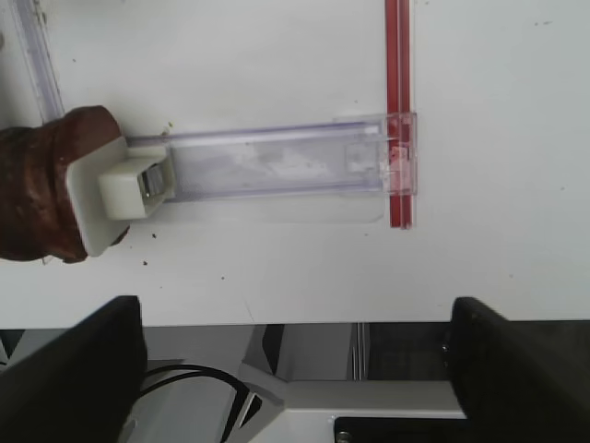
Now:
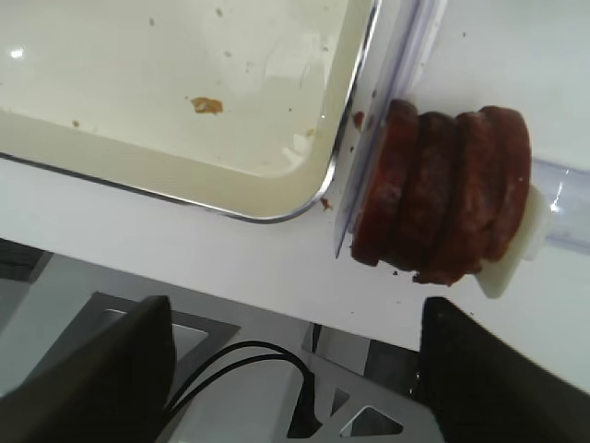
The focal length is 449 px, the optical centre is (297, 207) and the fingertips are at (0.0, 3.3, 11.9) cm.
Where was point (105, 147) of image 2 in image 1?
out of view
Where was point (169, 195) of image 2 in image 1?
out of view
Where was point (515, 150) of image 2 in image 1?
[60, 138]
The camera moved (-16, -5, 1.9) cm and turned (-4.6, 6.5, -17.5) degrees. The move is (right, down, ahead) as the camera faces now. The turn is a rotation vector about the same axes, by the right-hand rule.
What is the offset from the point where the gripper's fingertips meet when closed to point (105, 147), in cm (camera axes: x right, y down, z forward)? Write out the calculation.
In image 1: out of view, so can't triangulate
Depth ≈ 19.9 cm
Right of the camera = (x - centre x) · depth / focal length = (105 - 297) · 19.9 / 449 = -8.5 cm
Down from the camera = (y - centre y) · depth / focal length = (147 - 207) · 19.9 / 449 = -2.7 cm
Offset = (right, down, depth) - fingertips = (-8.5, -2.7, 19.9) - (0.0, 3.3, 11.9) = (-8.5, -6.0, 8.0) cm
Is that point where the fingertips would close? no
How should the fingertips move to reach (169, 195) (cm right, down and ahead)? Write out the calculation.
In image 1: out of view, so can't triangulate
Depth ≈ 18.5 cm
Right of the camera = (x - centre x) · depth / focal length = (169 - 297) · 18.5 / 449 = -5.3 cm
Down from the camera = (y - centre y) · depth / focal length = (195 - 207) · 18.5 / 449 = -0.5 cm
Offset = (right, down, depth) - fingertips = (-5.3, -0.5, 18.5) - (0.0, 3.3, 11.9) = (-5.3, -3.8, 6.6) cm
Is that point where the fingertips would close? no
